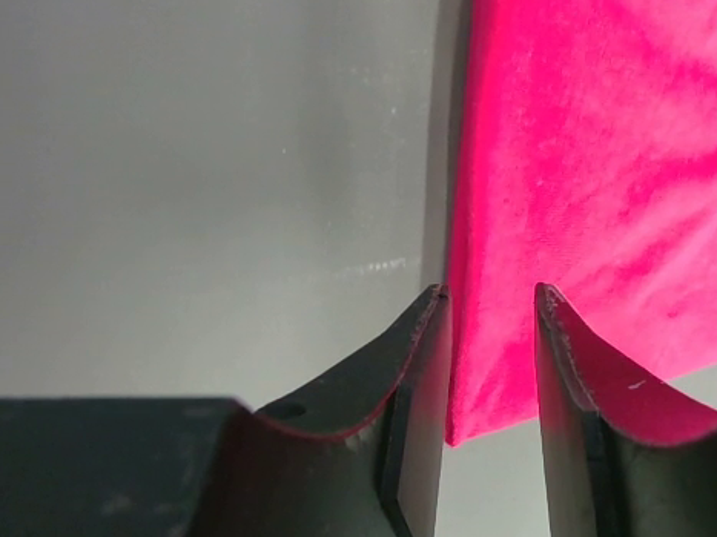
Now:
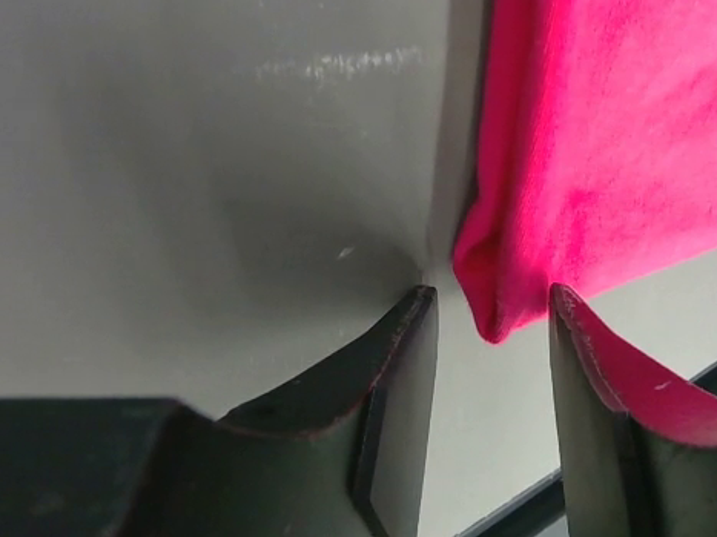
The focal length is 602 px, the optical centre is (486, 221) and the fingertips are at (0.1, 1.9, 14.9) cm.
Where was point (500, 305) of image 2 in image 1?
[456, 419]
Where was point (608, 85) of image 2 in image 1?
[530, 278]
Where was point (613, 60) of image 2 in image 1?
[531, 264]
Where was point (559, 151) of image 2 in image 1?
[492, 321]
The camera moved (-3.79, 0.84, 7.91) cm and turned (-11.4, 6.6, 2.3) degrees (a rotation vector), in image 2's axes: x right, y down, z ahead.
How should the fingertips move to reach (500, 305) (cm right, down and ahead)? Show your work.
Match in image 1: (456, 419)
Lens distortion: small
Corrected for the turn = (456, 419) rotated by (11.4, -6.6, -2.3) degrees = (394, 297)
Parallax in x = 394 - 500 = -106 px
Pixels from centre = 394 - 486 = -92 px
Depth = (focal length * move right - pixels from centre * move ahead) / parallax = (602 * (-3.79) - (-92) * 7.91) / (-106) = (-2281.58 - (-727.72)) / (-106) = -1553.86 / (-106) = 14.7 cm
Right of the camera = (x - centre x) * depth / focal length = (500 - 486) * 14.7 / 602 = 0.3 cm
Down from the camera = (y - centre y) * depth / focal length = (305 - 221) * 14.7 / 602 = 2.1 cm
Offset = (right, down, depth) - fingertips = (0.3, 2.1, 14.7) - (0.1, 1.9, 14.9) = (0.2, 0.2, -0.2) cm
If I closed now, would that point be between the fingertips? yes
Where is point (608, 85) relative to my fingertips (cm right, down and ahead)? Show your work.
Match in image 1: (530, 278)
Lens distortion: small
Corrected for the turn = (530, 278) rotated by (11.4, -6.6, -2.3) degrees = (460, 157)
Parallax in x = 460 - 608 = -148 px
Pixels from centre = 460 - 486 = -26 px
Depth = (focal length * move right - pixels from centre * move ahead) / parallax = (602 * (-3.79) - (-26) * 7.91) / (-148) = (-2281.58 - (-205.66)) / (-148) = -2075.92 / (-148) = 14.0 cm
Right of the camera = (x - centre x) * depth / focal length = (608 - 486) * 14.0 / 602 = 2.8 cm
Down from the camera = (y - centre y) * depth / focal length = (85 - 221) * 14.0 / 602 = -3.2 cm
Offset = (right, down, depth) - fingertips = (2.8, -3.2, 14.0) - (0.1, 1.9, 14.9) = (2.7, -5.1, -0.9) cm
If I closed now, would that point be between the fingertips? no
